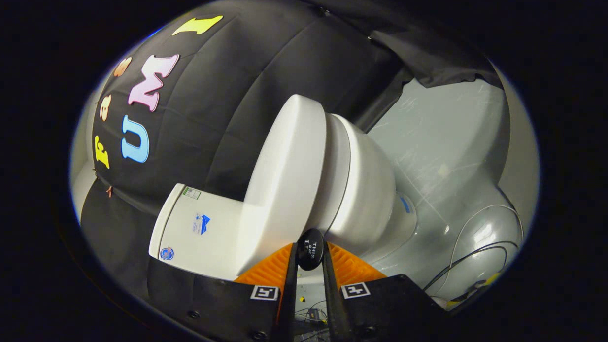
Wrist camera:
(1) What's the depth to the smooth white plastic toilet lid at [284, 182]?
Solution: 141 mm
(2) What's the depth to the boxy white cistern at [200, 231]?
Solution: 395 mm
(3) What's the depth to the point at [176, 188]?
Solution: 468 mm
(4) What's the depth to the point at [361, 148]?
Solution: 191 mm
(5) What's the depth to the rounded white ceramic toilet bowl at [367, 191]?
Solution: 176 mm
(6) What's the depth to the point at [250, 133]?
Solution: 697 mm
